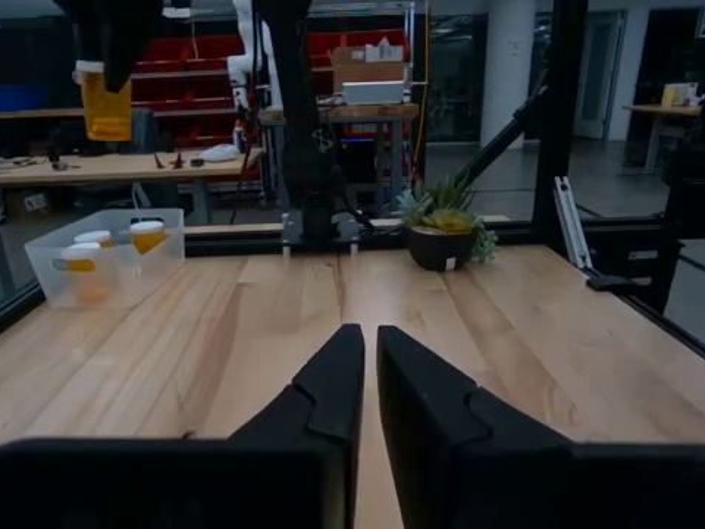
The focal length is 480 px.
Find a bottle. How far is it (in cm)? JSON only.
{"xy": [106, 105], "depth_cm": 42.7}
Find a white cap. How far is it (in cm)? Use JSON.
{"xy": [100, 235], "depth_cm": 63.6}
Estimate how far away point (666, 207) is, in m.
0.79
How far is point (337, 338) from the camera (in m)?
0.10
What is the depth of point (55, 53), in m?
3.61
